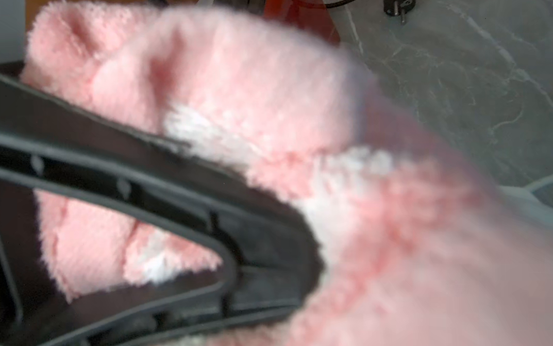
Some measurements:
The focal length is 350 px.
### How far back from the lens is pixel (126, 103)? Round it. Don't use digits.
six centimetres

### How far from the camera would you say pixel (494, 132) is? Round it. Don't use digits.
forty-three centimetres

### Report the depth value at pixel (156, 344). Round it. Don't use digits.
seven centimetres

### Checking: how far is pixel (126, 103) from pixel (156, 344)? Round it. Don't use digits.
five centimetres

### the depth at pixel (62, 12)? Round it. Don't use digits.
six centimetres

